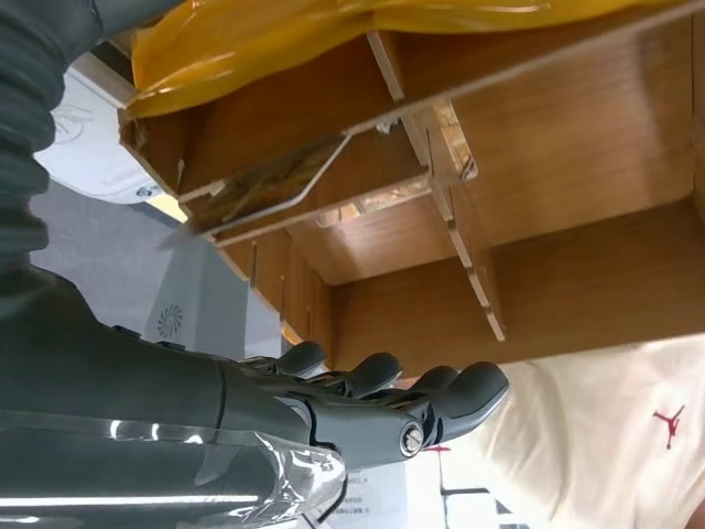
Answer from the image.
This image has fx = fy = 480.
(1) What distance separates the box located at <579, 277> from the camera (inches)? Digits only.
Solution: 8.9
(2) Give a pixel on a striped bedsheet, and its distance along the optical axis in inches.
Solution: Not visible
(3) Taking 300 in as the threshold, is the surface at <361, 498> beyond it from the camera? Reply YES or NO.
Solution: NO
